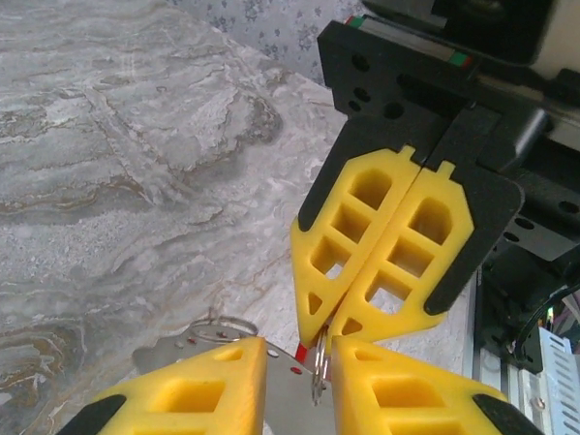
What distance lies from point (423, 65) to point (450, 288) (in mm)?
63

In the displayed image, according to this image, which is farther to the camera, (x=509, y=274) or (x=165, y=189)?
(x=509, y=274)

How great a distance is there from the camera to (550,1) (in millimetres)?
66

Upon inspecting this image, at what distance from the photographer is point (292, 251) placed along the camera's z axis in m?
0.117

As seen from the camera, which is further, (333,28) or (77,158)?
(77,158)

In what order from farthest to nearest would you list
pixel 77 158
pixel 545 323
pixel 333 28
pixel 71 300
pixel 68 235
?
pixel 545 323
pixel 77 158
pixel 68 235
pixel 71 300
pixel 333 28

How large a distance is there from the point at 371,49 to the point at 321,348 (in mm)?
90

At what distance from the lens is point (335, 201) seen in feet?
0.366

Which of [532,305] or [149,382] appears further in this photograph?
[532,305]

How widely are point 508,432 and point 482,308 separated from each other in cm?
38.9

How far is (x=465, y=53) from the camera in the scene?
105mm

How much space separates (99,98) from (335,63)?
15.26 inches

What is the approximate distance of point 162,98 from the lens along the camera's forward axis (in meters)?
0.463

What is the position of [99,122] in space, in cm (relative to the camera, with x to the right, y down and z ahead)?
(-20.1, -10.0, 39.9)

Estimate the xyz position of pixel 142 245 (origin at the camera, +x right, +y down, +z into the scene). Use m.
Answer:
(-0.124, 0.024, 0.319)

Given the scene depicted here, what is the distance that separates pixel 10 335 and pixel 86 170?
0.528 feet

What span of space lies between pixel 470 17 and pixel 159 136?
0.381 metres

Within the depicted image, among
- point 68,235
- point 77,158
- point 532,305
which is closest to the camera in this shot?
point 68,235

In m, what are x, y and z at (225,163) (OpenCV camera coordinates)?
(-0.072, -0.060, 0.423)

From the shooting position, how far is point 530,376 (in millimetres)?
365

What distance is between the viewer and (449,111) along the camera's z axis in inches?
4.31

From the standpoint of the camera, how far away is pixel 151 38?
553 mm

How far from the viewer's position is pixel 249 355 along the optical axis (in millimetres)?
79
